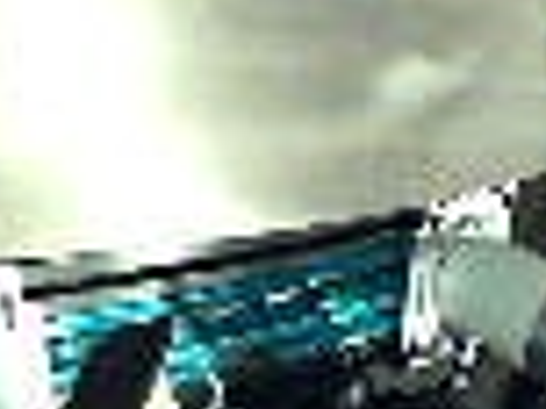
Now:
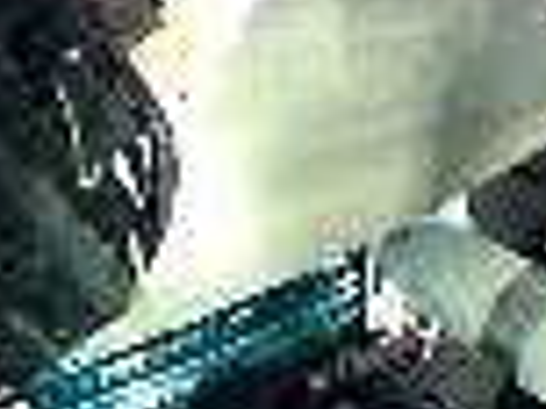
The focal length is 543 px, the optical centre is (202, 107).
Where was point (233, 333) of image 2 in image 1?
[269, 314]
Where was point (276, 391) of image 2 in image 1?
[300, 397]
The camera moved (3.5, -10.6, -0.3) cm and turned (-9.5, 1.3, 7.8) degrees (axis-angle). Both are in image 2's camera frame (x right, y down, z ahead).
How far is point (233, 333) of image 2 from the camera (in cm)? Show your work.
Same point in image 1: (269, 314)
Lens distortion: too large to triangulate
Depth by eye ≈ 44.2 cm
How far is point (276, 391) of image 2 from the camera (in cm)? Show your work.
Same point in image 1: (300, 397)
Lens distortion: too large to triangulate
Depth by eye ≈ 48.5 cm
